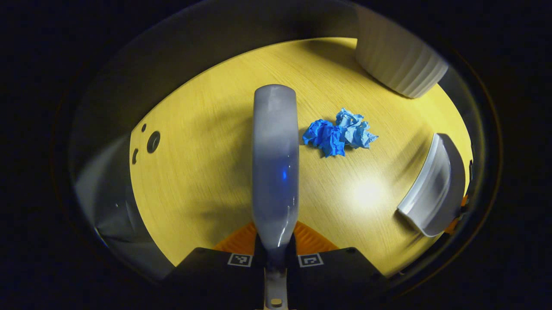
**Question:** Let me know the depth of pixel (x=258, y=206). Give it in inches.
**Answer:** 4.3 inches

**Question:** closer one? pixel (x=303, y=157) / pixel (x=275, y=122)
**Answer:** pixel (x=275, y=122)

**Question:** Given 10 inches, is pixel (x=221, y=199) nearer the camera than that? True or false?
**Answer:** true

